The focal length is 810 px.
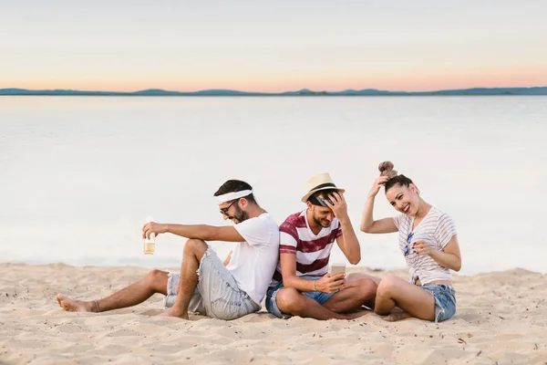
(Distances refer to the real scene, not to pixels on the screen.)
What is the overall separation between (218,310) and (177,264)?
4166 millimetres

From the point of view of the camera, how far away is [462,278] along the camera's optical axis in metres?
8.98

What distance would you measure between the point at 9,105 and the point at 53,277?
70230 millimetres

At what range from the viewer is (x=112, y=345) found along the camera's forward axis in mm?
5203

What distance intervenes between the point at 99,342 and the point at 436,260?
247 centimetres

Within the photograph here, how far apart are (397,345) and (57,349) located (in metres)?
2.16

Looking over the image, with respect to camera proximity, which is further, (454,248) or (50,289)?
(50,289)

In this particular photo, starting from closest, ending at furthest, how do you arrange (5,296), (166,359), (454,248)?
1. (166,359)
2. (454,248)
3. (5,296)

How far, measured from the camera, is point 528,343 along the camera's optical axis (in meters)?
5.36

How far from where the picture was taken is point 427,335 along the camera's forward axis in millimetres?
5574

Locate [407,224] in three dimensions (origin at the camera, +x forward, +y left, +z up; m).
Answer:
(6.29, -1.03, -0.33)

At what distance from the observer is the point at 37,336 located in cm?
546

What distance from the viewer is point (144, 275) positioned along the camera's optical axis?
8938 millimetres

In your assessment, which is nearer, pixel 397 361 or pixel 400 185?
pixel 397 361

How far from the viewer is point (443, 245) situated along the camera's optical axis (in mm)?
6070

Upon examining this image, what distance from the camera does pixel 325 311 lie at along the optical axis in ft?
20.1

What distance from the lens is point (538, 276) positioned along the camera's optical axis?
8969 millimetres

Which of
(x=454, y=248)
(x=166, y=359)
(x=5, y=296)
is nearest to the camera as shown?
(x=166, y=359)

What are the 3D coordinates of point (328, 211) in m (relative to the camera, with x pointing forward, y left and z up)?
(5.88, -0.40, -0.21)

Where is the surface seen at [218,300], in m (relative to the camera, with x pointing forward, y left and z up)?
(6.09, 0.41, -0.88)

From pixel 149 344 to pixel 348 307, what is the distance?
1.71m

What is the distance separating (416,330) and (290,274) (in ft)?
3.24

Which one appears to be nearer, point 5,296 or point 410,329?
point 410,329
